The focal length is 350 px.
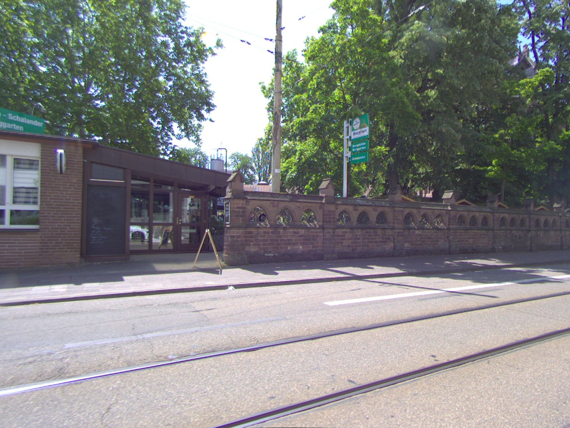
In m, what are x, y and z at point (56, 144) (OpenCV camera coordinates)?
(-6.22, -1.81, 9.77)

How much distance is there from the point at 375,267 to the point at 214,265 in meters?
4.96

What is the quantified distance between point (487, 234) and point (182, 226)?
48.8 ft

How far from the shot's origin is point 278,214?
12.0 metres

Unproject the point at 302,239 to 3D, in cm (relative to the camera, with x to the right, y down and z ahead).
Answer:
(63, 86, 1222)

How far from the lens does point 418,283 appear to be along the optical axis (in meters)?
8.73

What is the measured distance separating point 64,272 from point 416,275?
9280 millimetres

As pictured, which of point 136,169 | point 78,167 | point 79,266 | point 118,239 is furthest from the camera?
point 136,169

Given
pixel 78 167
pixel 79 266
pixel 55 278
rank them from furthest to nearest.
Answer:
pixel 78 167, pixel 79 266, pixel 55 278

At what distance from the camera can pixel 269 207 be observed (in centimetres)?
1166

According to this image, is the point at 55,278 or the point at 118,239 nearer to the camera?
the point at 55,278

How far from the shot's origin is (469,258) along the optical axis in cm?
1414

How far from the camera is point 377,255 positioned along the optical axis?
13.5 metres

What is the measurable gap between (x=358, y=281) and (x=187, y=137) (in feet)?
70.2

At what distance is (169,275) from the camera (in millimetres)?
8576

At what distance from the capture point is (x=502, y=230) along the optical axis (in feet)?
59.9

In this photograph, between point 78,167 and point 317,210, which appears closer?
point 78,167

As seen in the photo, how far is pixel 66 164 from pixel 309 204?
7.42 metres

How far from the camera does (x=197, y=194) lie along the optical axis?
1313 centimetres

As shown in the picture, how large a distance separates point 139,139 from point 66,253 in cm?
1775

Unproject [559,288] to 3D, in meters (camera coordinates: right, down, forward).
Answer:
(6.45, 1.69, 8.05)

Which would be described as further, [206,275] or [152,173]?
[152,173]

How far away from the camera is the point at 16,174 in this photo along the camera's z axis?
32.0ft
